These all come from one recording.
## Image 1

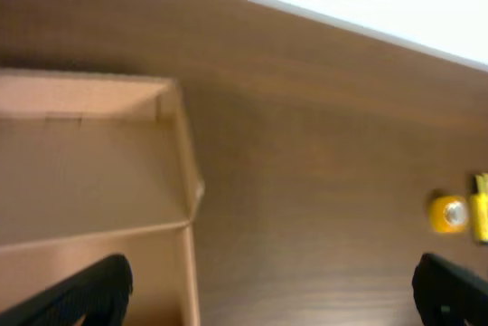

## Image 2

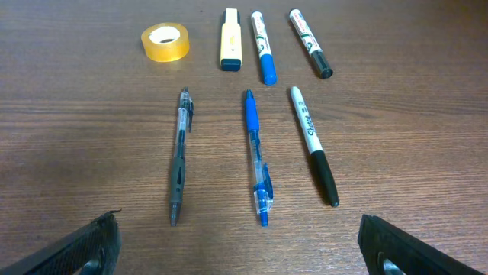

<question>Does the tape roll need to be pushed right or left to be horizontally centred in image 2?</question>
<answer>Right</answer>
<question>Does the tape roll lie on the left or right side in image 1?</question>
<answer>Right</answer>
